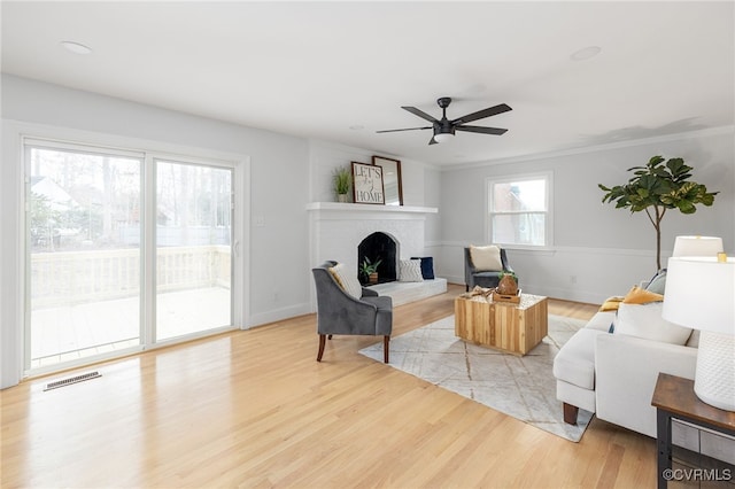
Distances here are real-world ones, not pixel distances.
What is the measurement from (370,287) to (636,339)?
3.82m

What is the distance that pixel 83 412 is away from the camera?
2.33 meters

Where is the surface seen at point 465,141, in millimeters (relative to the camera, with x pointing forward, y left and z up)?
(5012, -1419, 1485)

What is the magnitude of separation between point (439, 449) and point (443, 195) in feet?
19.3

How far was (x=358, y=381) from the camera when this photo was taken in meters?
2.79

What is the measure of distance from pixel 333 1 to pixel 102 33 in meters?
1.49

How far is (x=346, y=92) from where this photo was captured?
311 centimetres

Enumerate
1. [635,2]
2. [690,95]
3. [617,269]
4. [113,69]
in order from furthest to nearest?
[617,269] > [690,95] > [113,69] > [635,2]

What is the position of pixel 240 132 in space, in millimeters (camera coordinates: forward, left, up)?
(4074, 1491, 1315)

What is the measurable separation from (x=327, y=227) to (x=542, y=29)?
3371 mm

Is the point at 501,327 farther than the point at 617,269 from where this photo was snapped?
No

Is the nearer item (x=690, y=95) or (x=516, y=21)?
(x=516, y=21)

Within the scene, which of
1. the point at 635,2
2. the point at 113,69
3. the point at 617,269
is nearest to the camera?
the point at 635,2

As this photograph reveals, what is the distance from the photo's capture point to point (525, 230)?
6.14 meters

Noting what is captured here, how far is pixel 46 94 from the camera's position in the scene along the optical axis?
285 cm

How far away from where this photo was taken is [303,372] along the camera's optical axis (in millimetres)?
2959

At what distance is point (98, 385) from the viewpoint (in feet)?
8.91

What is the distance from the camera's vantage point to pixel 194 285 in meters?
3.85

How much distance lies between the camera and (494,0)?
5.98 feet

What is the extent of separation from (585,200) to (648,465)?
176 inches

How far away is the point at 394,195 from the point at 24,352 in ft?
15.9

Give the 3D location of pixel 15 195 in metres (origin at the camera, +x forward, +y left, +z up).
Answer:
(2.71, 2.75, 0.38)

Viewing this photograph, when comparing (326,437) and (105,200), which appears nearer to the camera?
(326,437)
